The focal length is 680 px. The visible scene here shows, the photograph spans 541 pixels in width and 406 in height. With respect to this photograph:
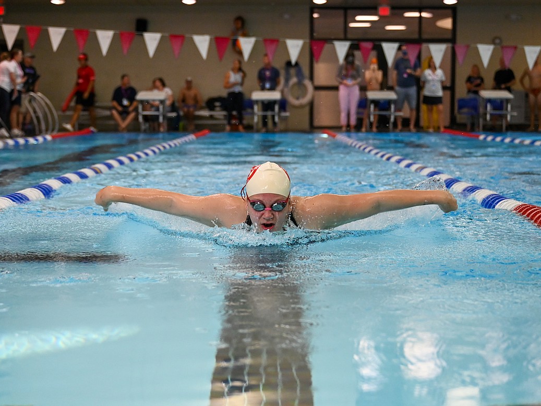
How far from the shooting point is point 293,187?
6.70m

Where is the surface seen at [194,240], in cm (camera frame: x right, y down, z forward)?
(-46, 22, 408)

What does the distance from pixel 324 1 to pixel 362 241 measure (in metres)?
14.6

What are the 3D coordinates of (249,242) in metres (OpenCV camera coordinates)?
(-0.12, 0.23, 3.92)

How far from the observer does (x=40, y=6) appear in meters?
18.6

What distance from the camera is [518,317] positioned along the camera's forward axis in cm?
260

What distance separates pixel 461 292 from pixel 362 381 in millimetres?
1017

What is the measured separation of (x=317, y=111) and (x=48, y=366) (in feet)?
57.6

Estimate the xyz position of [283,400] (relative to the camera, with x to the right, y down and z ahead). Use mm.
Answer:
(37, 563, 1946)

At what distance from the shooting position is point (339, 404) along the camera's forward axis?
6.37 feet

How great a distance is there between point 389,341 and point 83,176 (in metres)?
5.35

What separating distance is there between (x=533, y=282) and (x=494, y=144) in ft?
31.1

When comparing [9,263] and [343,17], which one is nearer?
[9,263]

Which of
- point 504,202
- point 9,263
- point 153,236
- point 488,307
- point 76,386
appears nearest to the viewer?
point 76,386

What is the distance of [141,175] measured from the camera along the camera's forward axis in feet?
25.2

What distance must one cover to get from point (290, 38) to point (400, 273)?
16406 millimetres

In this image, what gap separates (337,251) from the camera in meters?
3.80

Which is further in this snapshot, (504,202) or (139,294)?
(504,202)

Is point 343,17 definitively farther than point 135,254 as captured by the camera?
Yes

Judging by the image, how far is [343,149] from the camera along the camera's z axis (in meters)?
11.4

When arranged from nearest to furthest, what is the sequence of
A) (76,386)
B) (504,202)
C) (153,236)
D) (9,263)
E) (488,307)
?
(76,386)
(488,307)
(9,263)
(153,236)
(504,202)

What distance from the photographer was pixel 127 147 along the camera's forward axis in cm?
1161

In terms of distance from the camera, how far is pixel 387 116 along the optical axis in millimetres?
18100
